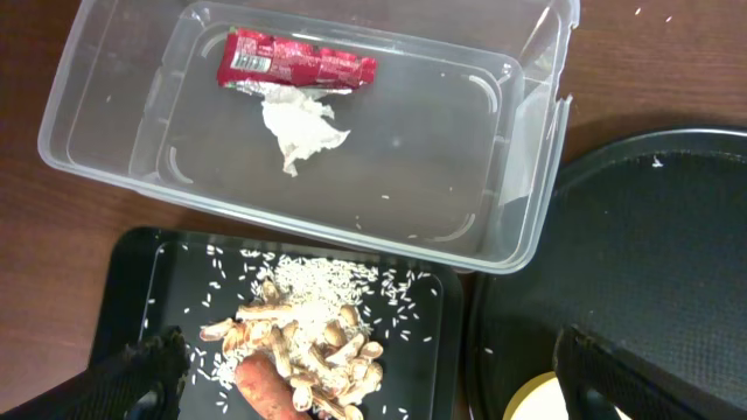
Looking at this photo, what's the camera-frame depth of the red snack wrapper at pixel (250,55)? That's 34.0 centimeters.
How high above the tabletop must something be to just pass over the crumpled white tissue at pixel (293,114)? Its top is 5.4 centimeters up.
